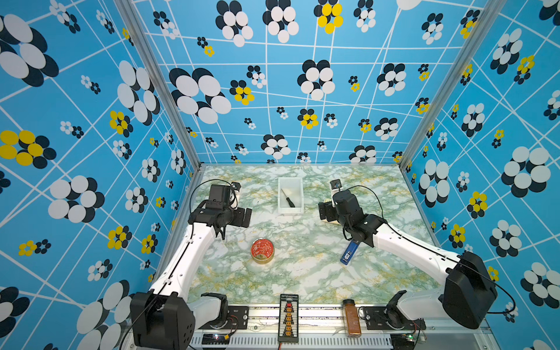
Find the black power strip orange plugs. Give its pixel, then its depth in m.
(288, 332), 0.706 m
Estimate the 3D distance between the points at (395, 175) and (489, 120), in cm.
47.4
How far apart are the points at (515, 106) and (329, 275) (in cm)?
81.5
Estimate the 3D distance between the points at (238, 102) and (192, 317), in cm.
83.3
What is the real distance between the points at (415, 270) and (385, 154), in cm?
62.5
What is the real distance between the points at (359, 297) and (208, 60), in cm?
107.5
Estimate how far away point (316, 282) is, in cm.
83.0
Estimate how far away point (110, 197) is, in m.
0.65
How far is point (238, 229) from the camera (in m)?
0.97
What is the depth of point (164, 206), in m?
0.96
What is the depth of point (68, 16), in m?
0.54
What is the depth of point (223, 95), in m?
0.96
